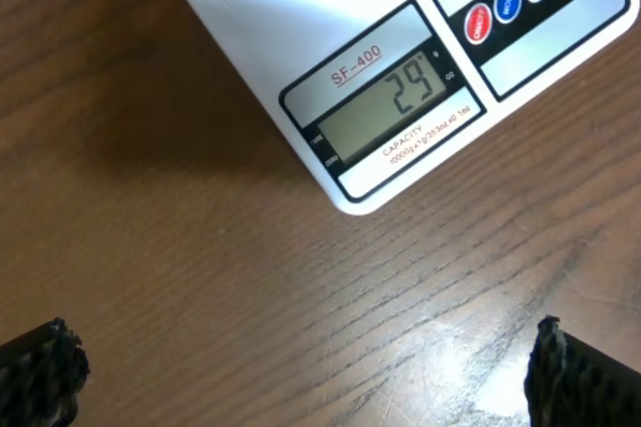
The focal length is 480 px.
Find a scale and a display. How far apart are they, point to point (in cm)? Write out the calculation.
Scale: at (395, 31), depth ~ 19.0 cm
Display: at (411, 85), depth ~ 19.3 cm
Difference in the image plane ~ 2.2 cm
Depth difference = 19.3 - 19.0 = 0.3 cm
Straight-line distance = sqrt(difference in the image plane**2 + depth difference**2) = sqrt(2.2**2 + 0.3**2) = 2.2 cm
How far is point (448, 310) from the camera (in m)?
0.214
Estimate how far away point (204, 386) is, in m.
0.218
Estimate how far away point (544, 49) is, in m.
0.194
